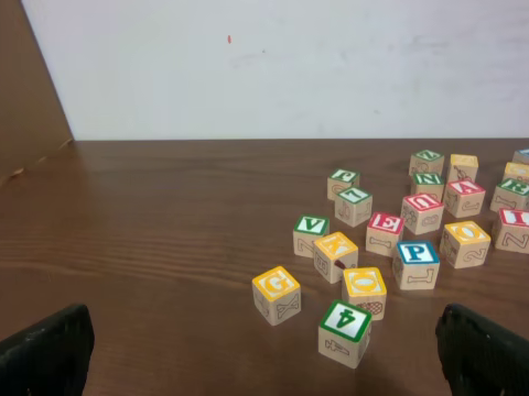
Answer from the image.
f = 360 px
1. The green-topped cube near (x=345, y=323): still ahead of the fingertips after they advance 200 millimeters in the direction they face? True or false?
False
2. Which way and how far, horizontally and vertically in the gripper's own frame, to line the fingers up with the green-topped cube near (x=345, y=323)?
60 millimeters to the right, then 120 millimeters down
